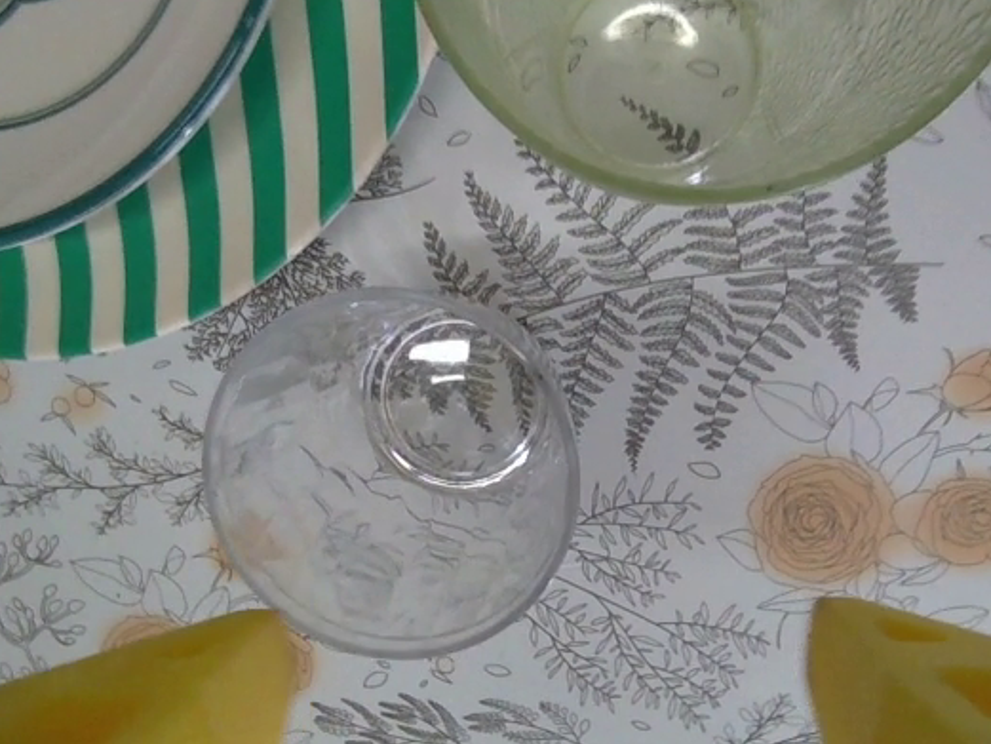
From the viewpoint of someone looking back toward the camera, is the pale green tumbler located at <733, 25> on their right or left?
1: right 2: left
2

After spinning the image a full circle, would the pale green tumbler located at <733, 25> lie left or right of centre?
1: left 2: right
2

